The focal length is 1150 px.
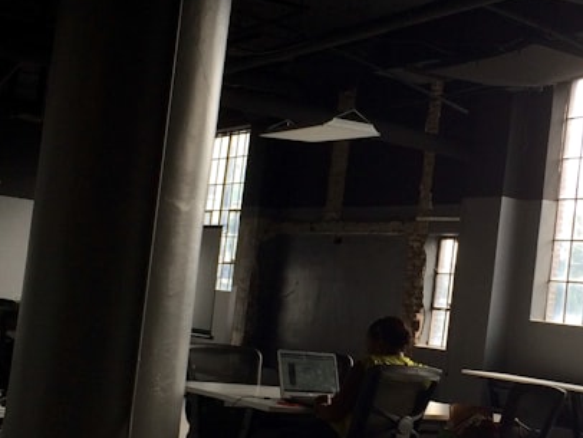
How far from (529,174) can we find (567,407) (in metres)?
3.11

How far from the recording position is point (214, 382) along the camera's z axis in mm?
6684

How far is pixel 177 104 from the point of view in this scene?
5.02 meters

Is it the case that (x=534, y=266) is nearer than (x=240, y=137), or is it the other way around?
(x=534, y=266)

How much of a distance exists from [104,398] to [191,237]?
788 millimetres

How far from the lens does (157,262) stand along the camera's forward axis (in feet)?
16.3

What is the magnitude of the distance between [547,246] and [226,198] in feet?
25.2

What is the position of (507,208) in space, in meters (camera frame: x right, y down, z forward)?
(2.53, -0.12, 13.36)

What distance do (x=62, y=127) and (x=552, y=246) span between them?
908 cm

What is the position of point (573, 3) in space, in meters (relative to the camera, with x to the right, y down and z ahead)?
(2.57, -1.97, 10.36)

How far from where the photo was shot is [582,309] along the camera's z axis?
12.5m

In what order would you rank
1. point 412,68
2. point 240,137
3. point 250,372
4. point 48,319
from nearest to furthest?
1. point 48,319
2. point 250,372
3. point 412,68
4. point 240,137

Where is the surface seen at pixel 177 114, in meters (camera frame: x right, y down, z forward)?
(-0.48, -0.45, 5.02)

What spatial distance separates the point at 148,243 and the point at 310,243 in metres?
12.4

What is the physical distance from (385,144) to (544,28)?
5.96 m

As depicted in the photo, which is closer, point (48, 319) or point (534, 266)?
point (48, 319)

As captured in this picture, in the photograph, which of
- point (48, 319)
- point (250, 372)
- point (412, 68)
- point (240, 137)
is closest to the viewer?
point (48, 319)

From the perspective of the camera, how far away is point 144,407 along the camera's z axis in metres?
4.93

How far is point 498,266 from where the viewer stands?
13.3 m

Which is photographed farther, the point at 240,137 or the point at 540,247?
the point at 240,137

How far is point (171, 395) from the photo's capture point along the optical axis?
5.06 meters

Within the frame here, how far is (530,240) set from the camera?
13186 mm

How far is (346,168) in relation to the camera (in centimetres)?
1680
